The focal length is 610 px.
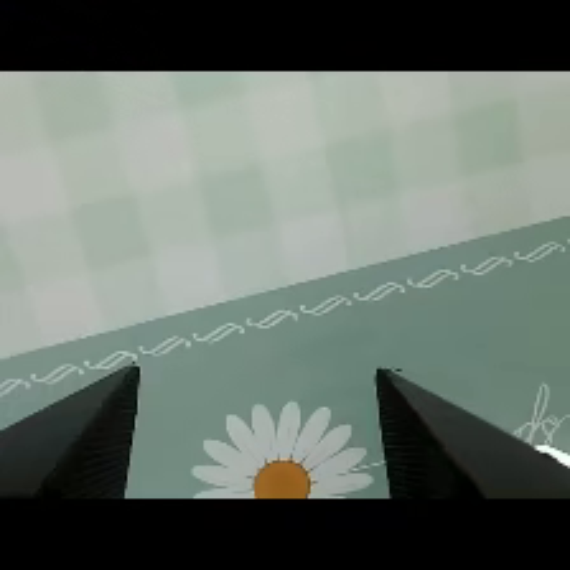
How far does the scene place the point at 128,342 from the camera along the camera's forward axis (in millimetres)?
382

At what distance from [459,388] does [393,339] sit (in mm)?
57

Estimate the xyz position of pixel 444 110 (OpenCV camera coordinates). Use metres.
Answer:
(0.107, -0.111, 0.367)

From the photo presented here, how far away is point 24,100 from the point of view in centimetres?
35.1

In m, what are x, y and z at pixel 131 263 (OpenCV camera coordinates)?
(-0.082, -0.019, 0.372)

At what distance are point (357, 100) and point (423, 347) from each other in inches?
6.29

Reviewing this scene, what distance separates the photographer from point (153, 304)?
0.378 m

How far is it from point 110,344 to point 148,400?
0.044 m

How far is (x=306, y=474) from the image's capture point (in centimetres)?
40.5

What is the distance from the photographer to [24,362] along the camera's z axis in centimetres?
38.1

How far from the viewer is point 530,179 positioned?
378mm

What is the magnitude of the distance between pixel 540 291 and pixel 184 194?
234mm

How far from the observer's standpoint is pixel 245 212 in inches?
14.59

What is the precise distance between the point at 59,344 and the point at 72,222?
0.077 m

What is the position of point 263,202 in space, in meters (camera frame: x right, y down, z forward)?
(-0.001, -0.056, 0.370)

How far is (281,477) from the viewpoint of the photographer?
404 mm

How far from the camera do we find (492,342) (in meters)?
0.396

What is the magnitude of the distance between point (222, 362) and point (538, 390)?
0.209 metres
